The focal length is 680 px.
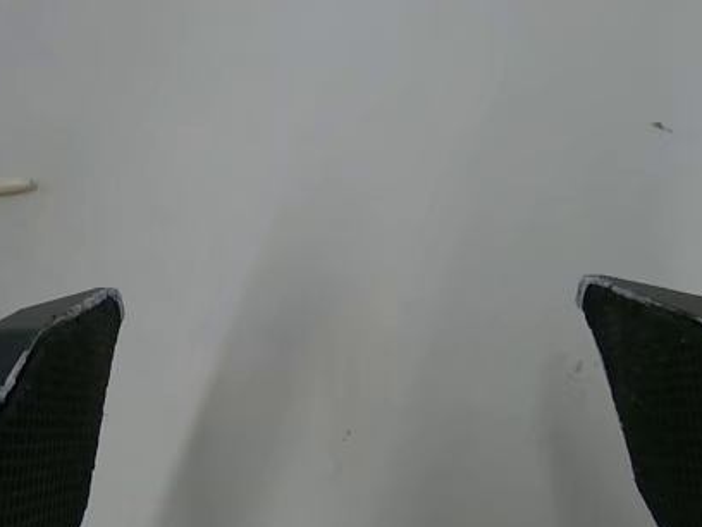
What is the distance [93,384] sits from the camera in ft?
0.293

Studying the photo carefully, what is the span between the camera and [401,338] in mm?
150

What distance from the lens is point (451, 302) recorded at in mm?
155

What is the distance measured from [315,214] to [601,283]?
8.1 cm

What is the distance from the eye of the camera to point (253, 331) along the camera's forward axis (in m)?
0.150

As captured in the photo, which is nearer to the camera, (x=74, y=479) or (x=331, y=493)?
(x=74, y=479)

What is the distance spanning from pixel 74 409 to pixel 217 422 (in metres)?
0.061

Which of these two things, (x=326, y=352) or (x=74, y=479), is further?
(x=326, y=352)

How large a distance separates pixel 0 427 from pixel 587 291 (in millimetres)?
83

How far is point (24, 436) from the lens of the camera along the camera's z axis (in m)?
0.064

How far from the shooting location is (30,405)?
65 millimetres

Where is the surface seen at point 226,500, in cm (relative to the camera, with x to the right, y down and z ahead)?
(-2.5, 4.6, 13.1)

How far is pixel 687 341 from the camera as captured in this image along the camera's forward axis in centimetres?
7.9

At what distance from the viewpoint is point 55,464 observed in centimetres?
7.3

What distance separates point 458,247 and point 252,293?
5.0 cm

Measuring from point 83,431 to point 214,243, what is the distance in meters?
0.082

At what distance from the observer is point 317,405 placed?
0.142 m

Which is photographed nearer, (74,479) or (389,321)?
(74,479)

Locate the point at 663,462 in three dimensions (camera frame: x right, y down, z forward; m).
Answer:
(0.038, 0.024, 0.085)

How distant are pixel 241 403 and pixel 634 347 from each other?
8.0 cm

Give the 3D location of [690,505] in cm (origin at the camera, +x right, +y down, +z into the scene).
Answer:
(3.8, 2.7, 8.0)
